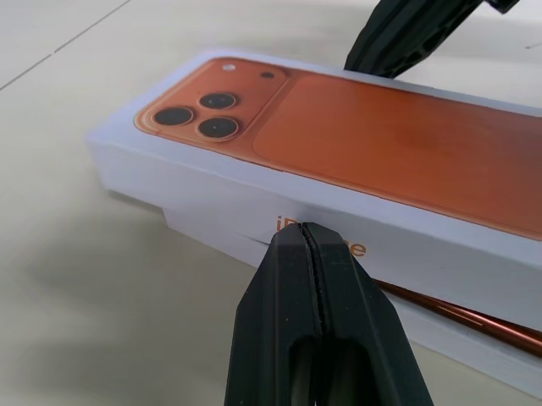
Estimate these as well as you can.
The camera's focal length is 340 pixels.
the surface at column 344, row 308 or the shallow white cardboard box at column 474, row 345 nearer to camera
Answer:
the surface at column 344, row 308
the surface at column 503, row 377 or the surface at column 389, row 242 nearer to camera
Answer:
the surface at column 389, row 242
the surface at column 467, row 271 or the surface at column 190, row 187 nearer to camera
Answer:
the surface at column 467, row 271
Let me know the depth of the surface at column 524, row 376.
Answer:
0.105 meters
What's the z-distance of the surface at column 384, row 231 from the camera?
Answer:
0.088 meters
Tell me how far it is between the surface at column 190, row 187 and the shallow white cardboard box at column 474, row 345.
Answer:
0.105 meters
